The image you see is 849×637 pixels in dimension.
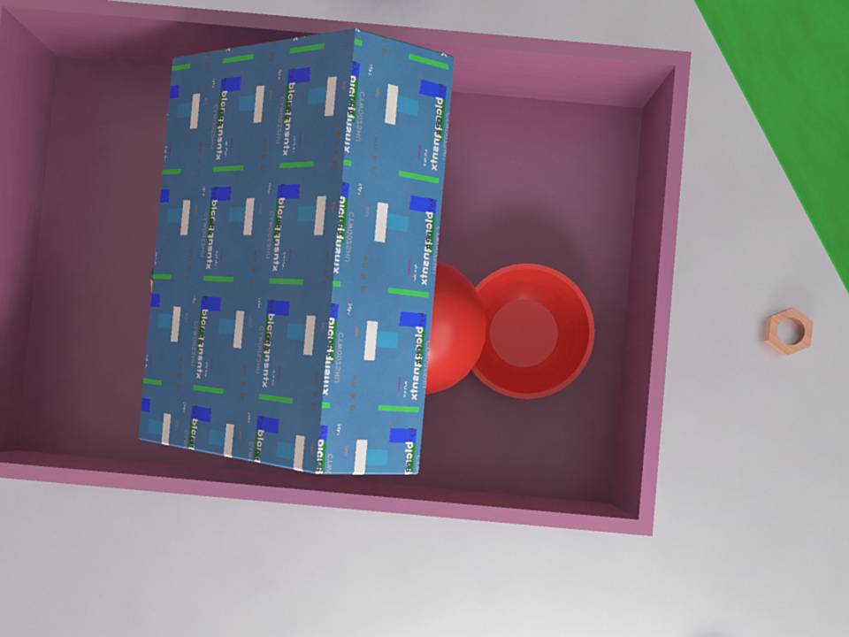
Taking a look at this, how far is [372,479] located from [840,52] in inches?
28.15

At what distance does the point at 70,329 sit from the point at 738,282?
412 millimetres

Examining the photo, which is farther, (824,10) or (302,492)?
(824,10)

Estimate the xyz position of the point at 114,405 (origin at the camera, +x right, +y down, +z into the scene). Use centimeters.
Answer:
(-19.0, 5.3, 88.5)

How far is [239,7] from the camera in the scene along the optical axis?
90.1 centimetres

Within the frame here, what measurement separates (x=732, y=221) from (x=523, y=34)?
0.174 metres

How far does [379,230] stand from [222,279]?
9.5 cm

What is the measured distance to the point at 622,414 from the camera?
864 mm

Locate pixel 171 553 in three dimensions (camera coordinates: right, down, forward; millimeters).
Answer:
(-155, 143, 883)

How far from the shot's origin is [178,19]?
779 millimetres

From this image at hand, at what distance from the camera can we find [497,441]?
884mm

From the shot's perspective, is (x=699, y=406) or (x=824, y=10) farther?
(x=824, y=10)

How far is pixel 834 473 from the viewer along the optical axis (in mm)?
886

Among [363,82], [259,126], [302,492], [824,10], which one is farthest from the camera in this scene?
[824,10]

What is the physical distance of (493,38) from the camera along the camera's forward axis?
0.779m

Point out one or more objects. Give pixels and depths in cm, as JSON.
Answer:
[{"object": "bowl", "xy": [532, 331], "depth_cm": 88.3}]

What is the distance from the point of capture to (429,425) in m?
0.884

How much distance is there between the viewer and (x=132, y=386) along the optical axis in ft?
2.905
